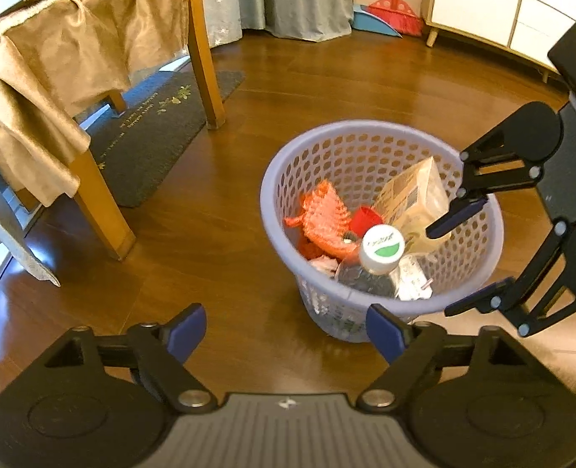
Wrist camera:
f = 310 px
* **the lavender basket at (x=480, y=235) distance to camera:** 27 centimetres
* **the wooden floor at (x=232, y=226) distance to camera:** 53 centimetres
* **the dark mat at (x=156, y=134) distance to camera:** 71 centimetres
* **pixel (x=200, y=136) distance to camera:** 69 centimetres
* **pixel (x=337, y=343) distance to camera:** 40 centimetres
